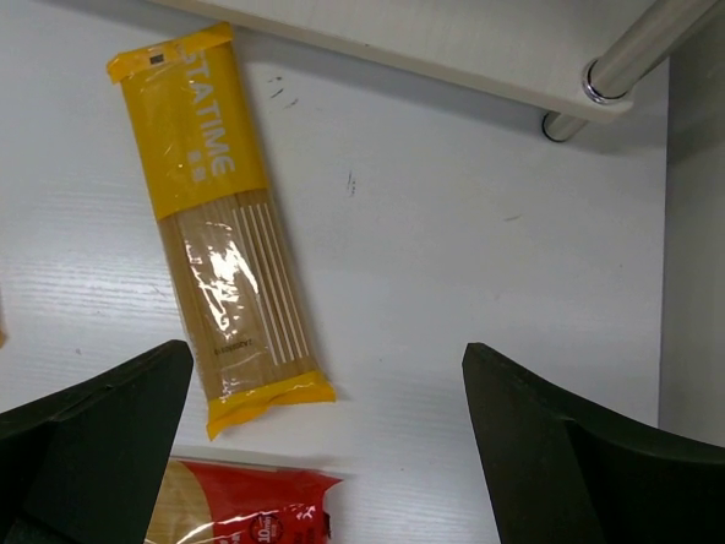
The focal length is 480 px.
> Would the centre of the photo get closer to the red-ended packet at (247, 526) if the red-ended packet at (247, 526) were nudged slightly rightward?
Yes.
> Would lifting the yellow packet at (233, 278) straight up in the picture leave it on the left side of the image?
Yes.
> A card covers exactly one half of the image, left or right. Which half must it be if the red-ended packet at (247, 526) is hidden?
Left.
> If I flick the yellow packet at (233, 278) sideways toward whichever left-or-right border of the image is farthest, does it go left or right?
Right.
